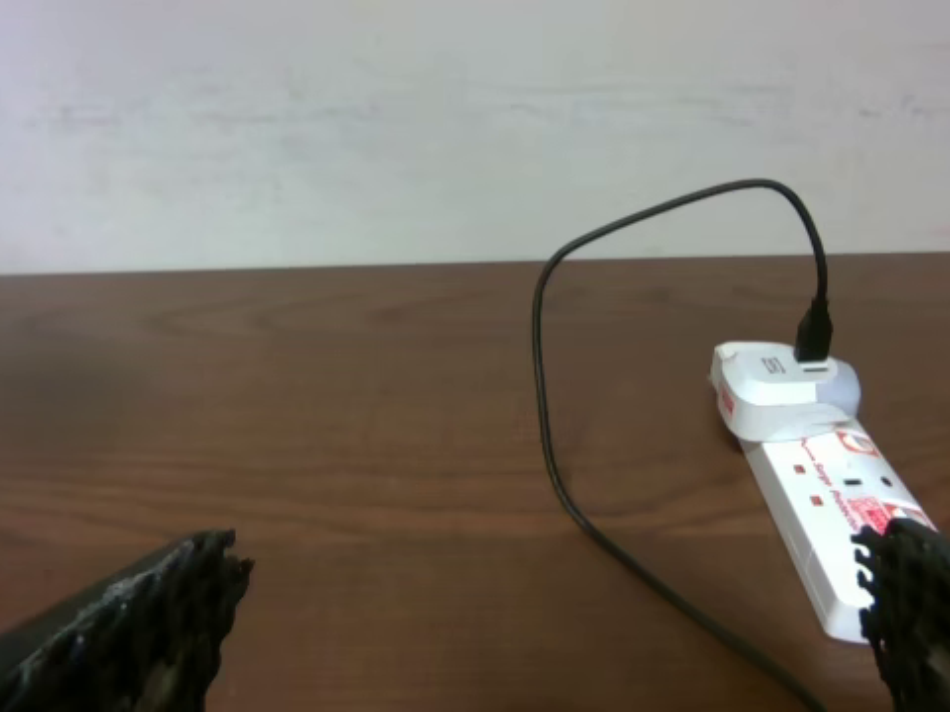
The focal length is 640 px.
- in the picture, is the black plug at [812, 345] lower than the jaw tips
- No.
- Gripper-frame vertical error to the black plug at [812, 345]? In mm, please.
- Move 66 mm down.
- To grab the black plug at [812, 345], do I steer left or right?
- The answer is right.
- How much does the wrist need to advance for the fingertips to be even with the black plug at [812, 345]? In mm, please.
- 240 mm ahead.
